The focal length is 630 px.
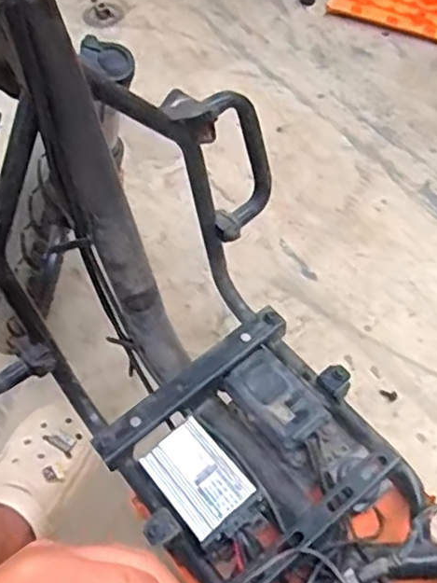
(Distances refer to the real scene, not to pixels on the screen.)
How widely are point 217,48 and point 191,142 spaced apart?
0.820 m

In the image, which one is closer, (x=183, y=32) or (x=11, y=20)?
(x=11, y=20)

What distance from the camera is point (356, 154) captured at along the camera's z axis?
1143 mm

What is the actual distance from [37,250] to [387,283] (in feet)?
1.879

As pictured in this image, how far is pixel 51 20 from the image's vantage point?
16.49 inches

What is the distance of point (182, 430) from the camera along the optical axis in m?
0.627

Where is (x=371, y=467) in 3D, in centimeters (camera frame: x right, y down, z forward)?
(14.4, 16.5, 60.7)

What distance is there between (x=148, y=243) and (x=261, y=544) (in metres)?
0.568

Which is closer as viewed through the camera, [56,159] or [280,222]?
[56,159]

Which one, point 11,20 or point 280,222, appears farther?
point 280,222

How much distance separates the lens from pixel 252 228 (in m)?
1.076

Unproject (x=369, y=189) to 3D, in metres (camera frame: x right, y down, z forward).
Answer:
(0.265, -0.178, 1.101)

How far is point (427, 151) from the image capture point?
45.28 inches

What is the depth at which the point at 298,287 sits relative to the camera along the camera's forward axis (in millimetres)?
1014

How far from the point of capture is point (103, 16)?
1.358m

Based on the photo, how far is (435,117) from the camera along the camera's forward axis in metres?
1.179

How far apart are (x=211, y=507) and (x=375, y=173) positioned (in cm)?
73.3

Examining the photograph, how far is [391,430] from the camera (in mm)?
905

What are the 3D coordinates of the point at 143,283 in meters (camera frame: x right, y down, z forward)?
(-0.070, -0.008, 0.592)

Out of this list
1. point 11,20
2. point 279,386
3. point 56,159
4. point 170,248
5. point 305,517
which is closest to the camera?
point 11,20

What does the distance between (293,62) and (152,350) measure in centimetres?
82.6

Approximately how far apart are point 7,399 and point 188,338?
0.907ft

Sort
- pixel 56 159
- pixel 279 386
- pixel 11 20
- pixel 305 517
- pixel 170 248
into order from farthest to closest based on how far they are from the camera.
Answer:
1. pixel 170 248
2. pixel 279 386
3. pixel 305 517
4. pixel 56 159
5. pixel 11 20
